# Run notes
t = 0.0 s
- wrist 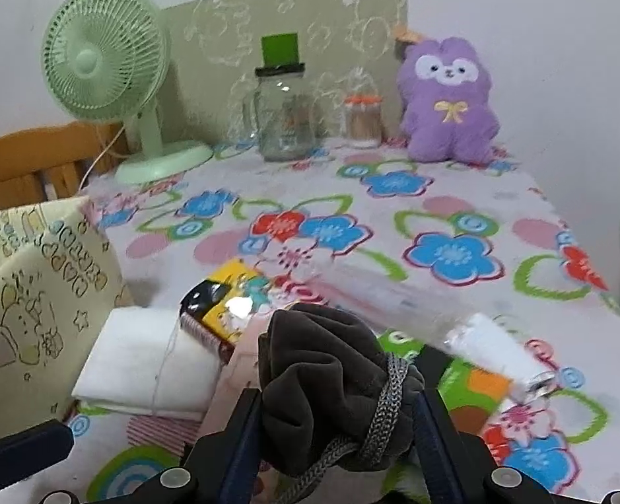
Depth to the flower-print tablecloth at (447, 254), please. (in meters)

0.315

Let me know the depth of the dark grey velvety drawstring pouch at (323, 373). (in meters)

0.107

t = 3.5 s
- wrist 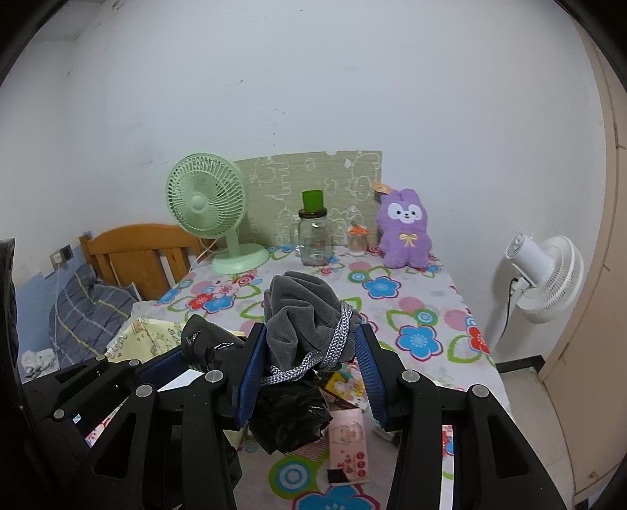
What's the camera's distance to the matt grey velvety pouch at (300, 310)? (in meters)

0.112

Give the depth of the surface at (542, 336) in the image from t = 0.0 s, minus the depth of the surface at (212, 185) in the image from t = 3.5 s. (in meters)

-0.256

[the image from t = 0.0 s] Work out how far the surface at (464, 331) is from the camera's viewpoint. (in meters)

0.214

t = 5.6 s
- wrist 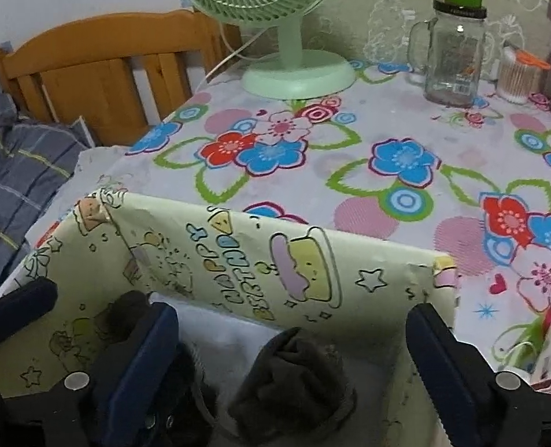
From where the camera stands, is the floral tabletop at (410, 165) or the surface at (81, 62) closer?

floral tabletop at (410, 165)

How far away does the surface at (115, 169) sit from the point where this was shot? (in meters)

0.387

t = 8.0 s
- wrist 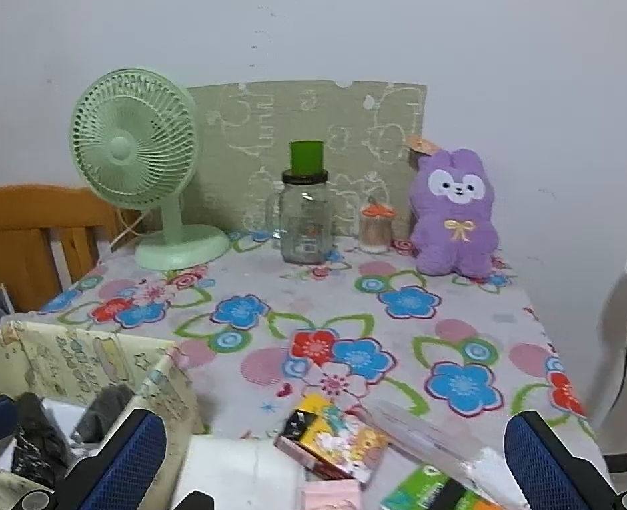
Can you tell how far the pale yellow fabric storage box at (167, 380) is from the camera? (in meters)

0.261

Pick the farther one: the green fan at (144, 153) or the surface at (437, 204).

surface at (437, 204)

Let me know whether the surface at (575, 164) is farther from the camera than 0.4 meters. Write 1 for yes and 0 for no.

1

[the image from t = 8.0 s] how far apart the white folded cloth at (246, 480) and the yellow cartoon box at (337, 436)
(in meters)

0.074

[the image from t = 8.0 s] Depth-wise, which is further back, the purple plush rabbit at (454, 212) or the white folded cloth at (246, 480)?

purple plush rabbit

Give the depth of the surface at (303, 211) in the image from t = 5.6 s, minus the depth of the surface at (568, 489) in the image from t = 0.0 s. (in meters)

0.171

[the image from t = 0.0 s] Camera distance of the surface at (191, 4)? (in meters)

0.615

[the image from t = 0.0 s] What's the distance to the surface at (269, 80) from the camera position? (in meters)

0.534

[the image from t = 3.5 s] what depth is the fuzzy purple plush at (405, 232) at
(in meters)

0.555

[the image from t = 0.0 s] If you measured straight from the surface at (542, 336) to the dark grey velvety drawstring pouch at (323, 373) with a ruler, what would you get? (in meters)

0.181

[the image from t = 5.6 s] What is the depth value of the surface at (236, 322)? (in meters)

0.216

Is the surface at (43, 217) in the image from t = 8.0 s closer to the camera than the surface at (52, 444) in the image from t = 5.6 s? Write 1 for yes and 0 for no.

0

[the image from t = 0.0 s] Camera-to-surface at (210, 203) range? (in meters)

0.464

